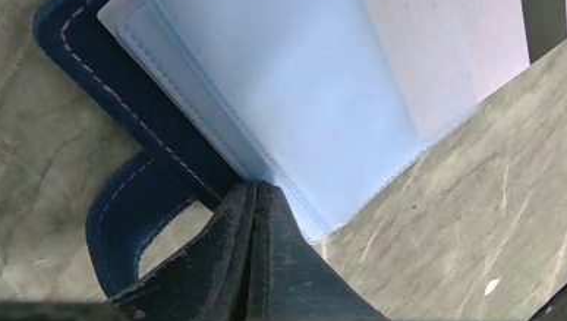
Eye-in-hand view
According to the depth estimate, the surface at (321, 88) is 135 millimetres from the camera.
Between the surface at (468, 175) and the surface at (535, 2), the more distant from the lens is the surface at (468, 175).
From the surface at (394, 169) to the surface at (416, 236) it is 56 millimetres.
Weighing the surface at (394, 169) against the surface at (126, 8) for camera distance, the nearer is the surface at (126, 8).
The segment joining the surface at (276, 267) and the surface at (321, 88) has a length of 52 millimetres.
